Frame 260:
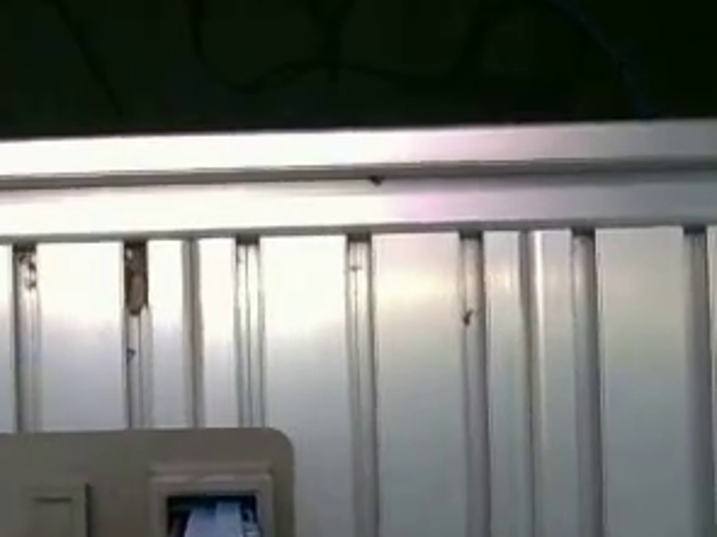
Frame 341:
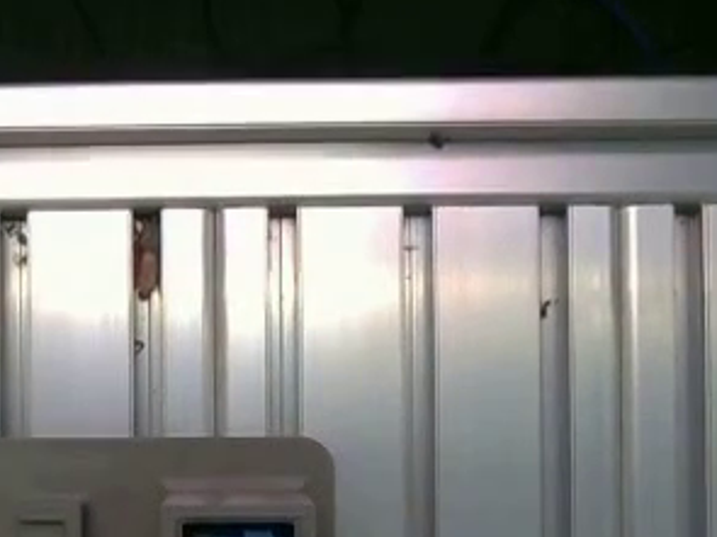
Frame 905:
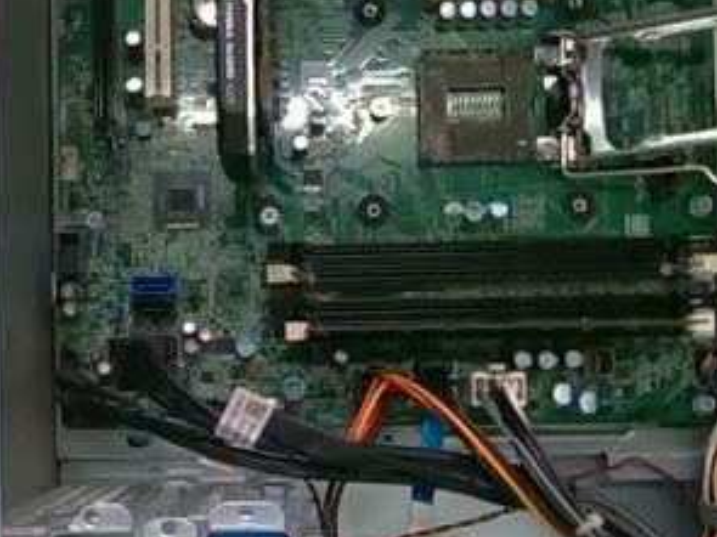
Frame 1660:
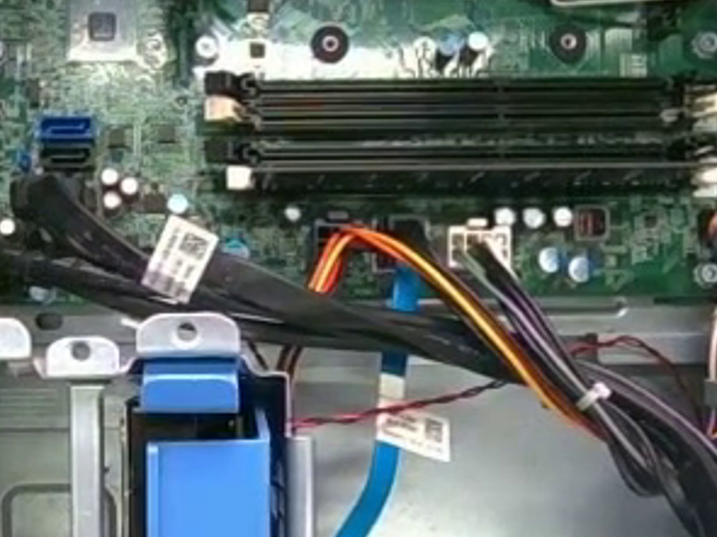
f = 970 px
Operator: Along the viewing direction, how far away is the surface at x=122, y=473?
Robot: about 16.5 cm
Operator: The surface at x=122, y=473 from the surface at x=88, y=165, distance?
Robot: about 15.4 cm
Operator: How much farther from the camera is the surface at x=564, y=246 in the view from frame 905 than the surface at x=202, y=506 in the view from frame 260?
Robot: 8.3 cm
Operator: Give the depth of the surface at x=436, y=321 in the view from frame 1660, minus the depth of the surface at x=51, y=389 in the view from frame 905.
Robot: -7.3 cm
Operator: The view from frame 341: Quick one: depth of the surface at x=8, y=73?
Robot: about 110.3 cm
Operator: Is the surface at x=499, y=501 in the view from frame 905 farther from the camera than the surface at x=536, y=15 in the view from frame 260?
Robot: no
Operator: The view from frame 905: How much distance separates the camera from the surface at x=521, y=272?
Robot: about 36.8 cm
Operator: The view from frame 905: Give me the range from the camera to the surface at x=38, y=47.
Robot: about 34.7 cm
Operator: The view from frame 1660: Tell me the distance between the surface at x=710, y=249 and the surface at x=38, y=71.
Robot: about 21.9 cm
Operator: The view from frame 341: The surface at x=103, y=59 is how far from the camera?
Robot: about 111.8 cm
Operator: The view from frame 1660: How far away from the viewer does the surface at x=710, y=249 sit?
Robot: about 32.5 cm
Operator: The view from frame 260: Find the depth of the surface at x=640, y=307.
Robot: about 36.3 cm
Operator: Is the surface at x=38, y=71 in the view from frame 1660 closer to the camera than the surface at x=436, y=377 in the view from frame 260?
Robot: yes
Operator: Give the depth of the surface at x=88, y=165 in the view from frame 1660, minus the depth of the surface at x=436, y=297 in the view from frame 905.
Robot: -6.8 cm
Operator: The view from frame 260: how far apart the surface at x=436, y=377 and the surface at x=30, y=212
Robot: about 15.7 cm
